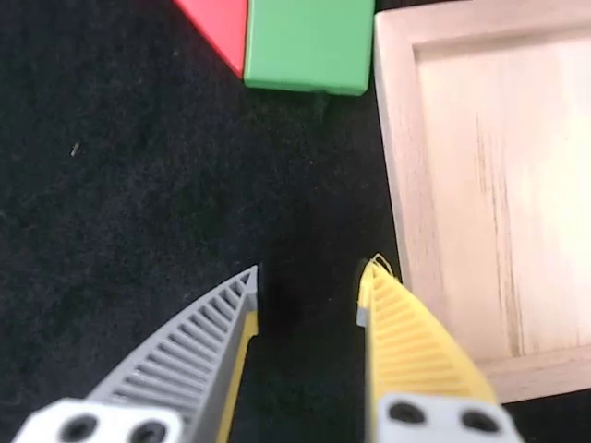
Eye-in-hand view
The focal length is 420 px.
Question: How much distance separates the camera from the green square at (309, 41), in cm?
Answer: Roughly 11.6 centimetres from the viewpoint.

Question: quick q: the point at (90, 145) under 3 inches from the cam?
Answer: no

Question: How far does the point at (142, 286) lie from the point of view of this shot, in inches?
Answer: Roughly 4.9 inches from the viewpoint.

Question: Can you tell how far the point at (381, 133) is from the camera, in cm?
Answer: Approximately 12.6 centimetres.

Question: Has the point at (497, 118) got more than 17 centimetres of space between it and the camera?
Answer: no

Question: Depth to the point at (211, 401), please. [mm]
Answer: The point at (211, 401) sits about 80 millimetres away.

